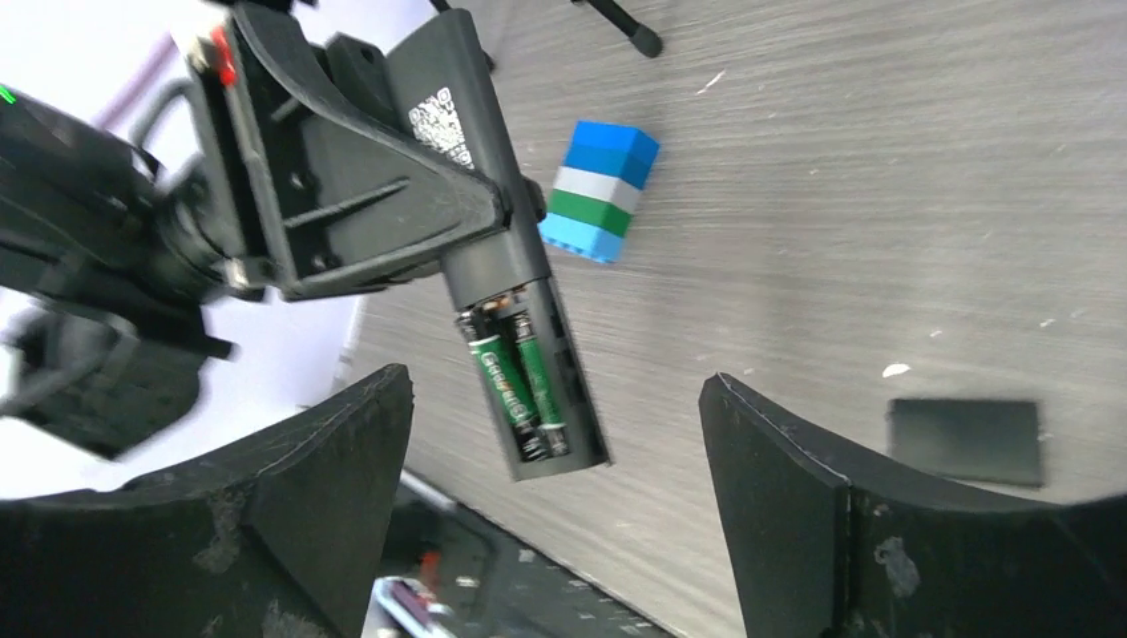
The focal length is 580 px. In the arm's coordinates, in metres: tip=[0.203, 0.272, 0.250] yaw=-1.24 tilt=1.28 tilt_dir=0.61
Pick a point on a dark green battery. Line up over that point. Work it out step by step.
Dark green battery: at (487, 346)
Going straight down, the gripper lands at: (855, 442)
Gap right in the image ≈ -0.035 m
Gap up in the image ≈ 0.017 m
Image right, in the arm's axes = (cos(yaw), sin(yaw)) = (cos(-1.24), sin(-1.24)) = (0.325, -0.946)
Image up, in the arm's axes = (-sin(yaw), cos(yaw)) = (0.946, 0.325)
Move = gap right × image right + gap up × image up = -0.035 × (0.325, -0.946) + 0.017 × (0.946, 0.325) = (0.005, 0.039) m
Goal = tip + move = (0.203, 0.272) + (0.005, 0.039) = (0.208, 0.311) m
Distance to move = √(0.005² + 0.039²) = 0.039 m
Already lined up (within 0.02 m)? 0.039 ≥ 0.02, so no
